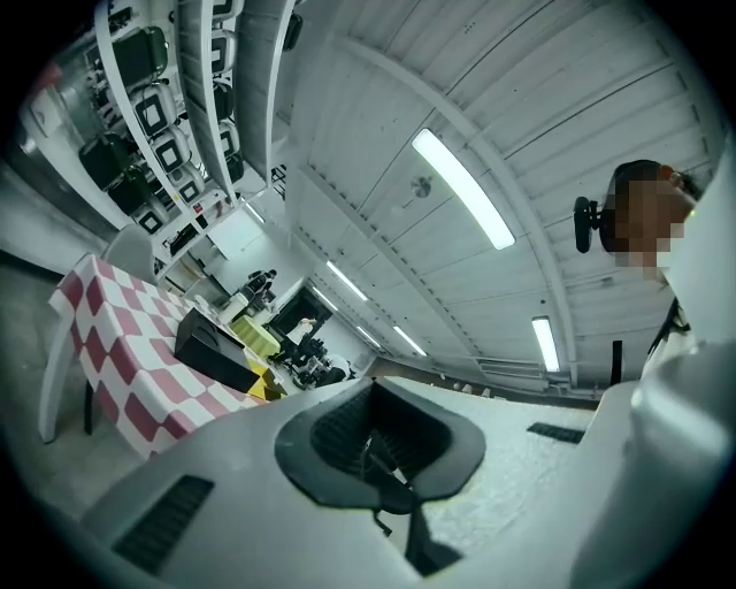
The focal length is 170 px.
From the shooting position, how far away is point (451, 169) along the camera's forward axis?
1137 millimetres

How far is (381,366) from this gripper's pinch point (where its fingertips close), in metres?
5.802

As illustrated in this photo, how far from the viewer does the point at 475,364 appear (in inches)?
146.68

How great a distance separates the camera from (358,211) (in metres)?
2.689

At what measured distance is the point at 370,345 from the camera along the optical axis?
5.427 meters

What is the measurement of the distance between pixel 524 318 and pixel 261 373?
3119 millimetres

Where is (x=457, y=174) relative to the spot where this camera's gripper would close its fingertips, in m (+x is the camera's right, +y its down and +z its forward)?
(0.686, -0.991, 1.028)

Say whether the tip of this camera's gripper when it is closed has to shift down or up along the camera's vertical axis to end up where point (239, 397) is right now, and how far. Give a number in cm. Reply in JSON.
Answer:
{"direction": "down", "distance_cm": 26.0}

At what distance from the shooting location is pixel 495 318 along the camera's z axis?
8.109 ft

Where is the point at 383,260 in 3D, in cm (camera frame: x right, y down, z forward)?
(27.0, -60.9, 326.2)

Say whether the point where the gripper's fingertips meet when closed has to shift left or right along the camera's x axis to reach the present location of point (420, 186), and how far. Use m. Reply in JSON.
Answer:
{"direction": "right", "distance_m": 0.450}

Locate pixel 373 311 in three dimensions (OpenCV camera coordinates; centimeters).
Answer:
(11.1, 53.2, 492.7)

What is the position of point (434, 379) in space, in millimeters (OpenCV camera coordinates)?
(1877, 2513, 4577)

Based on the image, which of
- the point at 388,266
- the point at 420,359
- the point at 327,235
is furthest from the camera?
the point at 420,359

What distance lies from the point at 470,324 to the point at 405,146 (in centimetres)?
305.2

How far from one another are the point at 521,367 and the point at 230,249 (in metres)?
7.398

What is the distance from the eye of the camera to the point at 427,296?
118.81 inches

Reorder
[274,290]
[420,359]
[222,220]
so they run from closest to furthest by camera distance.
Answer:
1. [222,220]
2. [274,290]
3. [420,359]

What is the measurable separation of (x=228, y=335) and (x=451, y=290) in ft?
9.445

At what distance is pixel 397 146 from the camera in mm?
1565

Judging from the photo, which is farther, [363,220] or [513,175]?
[363,220]

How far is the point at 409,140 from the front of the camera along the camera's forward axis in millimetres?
1438

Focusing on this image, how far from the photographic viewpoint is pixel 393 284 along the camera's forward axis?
11.978 feet

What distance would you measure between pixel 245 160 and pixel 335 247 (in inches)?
105.26

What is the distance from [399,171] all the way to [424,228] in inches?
30.90

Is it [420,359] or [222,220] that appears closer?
[222,220]

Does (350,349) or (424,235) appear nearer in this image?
(424,235)
